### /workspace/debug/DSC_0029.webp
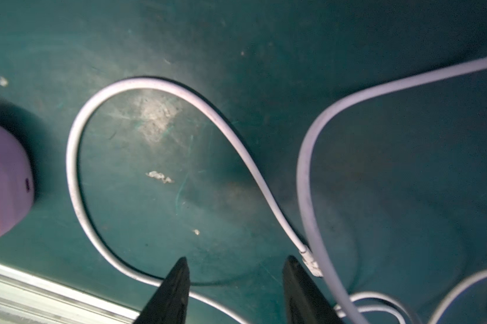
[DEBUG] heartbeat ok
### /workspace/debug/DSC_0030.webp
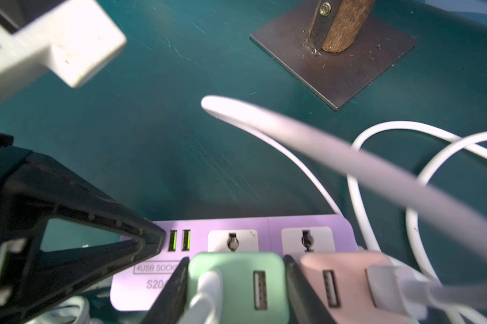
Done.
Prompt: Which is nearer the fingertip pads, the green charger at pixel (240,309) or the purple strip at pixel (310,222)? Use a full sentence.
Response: If you compare the green charger at pixel (240,309) and the purple strip at pixel (310,222), the one nearest the gripper jaws is the green charger.

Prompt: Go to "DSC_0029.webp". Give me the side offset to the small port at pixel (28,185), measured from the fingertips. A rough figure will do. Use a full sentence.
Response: To be in line with the small port at pixel (28,185), the fingertips should slide 11 cm left.

